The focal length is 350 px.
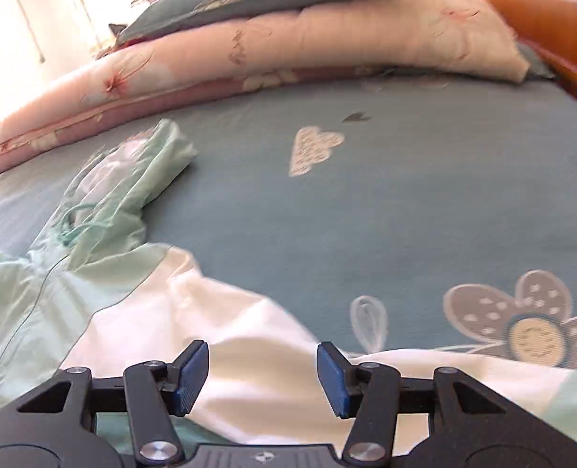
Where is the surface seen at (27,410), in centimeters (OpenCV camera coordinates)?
(-6.1, 4.0, 5.8)

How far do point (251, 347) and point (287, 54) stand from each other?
601mm

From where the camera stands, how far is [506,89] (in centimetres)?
54.0

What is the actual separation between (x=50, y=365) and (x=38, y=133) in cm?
91.4

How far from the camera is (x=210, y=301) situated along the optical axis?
0.268m

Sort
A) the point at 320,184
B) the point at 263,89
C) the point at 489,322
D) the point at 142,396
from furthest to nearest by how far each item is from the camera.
the point at 263,89 → the point at 320,184 → the point at 489,322 → the point at 142,396

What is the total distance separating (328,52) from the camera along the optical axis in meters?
0.619

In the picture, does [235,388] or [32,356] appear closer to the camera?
[235,388]

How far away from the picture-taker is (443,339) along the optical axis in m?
0.227

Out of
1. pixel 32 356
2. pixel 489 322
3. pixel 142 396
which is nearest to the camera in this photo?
pixel 142 396

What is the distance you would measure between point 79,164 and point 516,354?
0.803m

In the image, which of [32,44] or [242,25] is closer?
[242,25]

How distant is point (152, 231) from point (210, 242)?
0.089 metres

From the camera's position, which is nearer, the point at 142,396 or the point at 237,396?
the point at 142,396

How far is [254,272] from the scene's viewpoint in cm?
31.2

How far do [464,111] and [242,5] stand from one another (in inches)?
20.25

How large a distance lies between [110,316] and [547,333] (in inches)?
14.43

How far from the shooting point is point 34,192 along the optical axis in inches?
24.88

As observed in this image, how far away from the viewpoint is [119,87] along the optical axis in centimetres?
72.0

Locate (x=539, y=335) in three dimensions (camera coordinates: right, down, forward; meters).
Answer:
(0.191, 0.069, 0.208)

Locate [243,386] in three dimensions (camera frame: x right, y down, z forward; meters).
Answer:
(-0.026, 0.090, 0.194)

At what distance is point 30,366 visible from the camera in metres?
0.259

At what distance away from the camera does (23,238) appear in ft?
1.569
